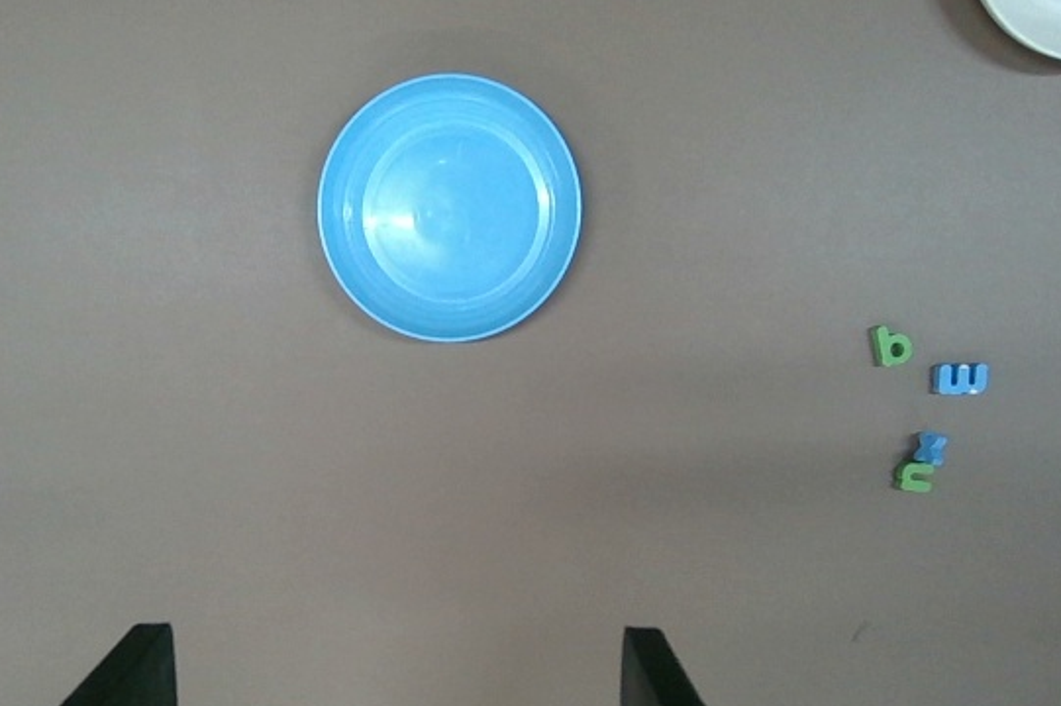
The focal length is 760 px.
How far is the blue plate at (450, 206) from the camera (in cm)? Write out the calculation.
Physical size: about 19.8 cm
Opposite edges: (449, 75), (449, 340)
Size in pixels = 340 - 75 = 265 px
Distance = focal length * physical size / size in pixels = 760 * 19.8 / 265 = 56.8 cm
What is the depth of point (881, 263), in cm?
58.9
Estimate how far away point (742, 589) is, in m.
0.627
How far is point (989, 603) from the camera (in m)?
0.621
